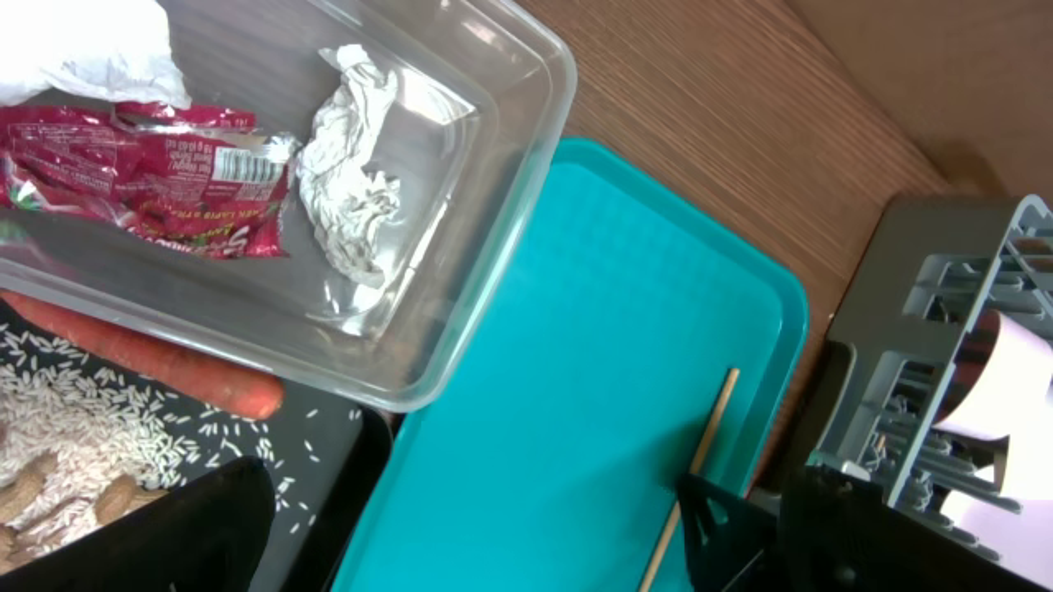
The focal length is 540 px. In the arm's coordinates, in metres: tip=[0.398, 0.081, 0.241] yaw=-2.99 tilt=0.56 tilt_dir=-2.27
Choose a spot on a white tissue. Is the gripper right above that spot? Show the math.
White tissue: pixel (349, 196)
Spot straight below the gripper: (348, 315)
Offset right in the picture ≈ -0.001 m
Offset up in the picture ≈ 0.068 m
Picture right, in the arm's axes = (cos(yaw), sin(yaw)) = (cos(-2.99), sin(-2.99)) = (-0.989, -0.151)
Picture up, in the arm's axes = (-sin(yaw), cos(yaw)) = (0.151, -0.989)
Move = offset right × picture right + offset up × picture up = -0.001 × (-0.989, -0.151) + 0.068 × (0.151, -0.989) = (0.011, -0.067) m
Target = tip + move = (0.398, 0.081) + (0.011, -0.067) = (0.409, 0.014) m
Length of the move = √(0.011² + (-0.067)²) = 0.068 m
Lined up (within 0.02 m)? 0.068 ≥ 0.02, so no
